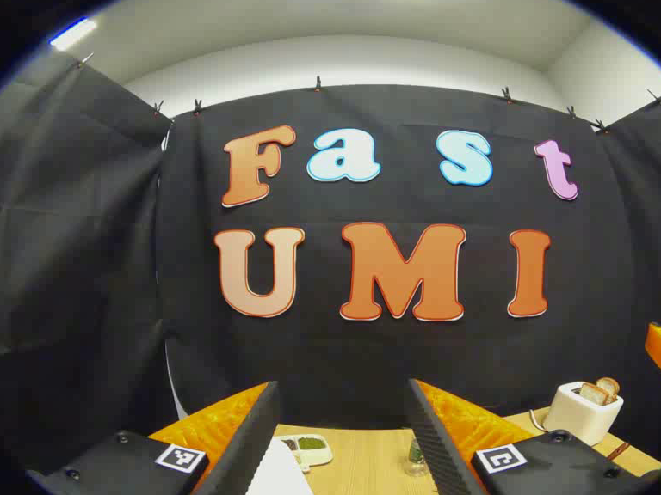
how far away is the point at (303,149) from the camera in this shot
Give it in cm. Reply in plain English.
The estimated depth of the point at (303,149) from the camera is 95.4 centimetres.
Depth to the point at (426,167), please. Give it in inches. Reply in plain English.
Relative to the camera, the point at (426,167) sits at a depth of 33.4 inches.
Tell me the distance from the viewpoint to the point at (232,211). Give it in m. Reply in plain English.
From the viewpoint of this photo, the point at (232,211) is 0.964 metres away.
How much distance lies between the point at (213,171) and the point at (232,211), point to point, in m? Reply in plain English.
distance from the point at (213,171) to the point at (232,211) is roughly 0.244 metres
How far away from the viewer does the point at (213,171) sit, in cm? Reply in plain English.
The point at (213,171) is at a depth of 101.6 centimetres.
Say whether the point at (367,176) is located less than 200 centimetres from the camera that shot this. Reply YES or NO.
YES
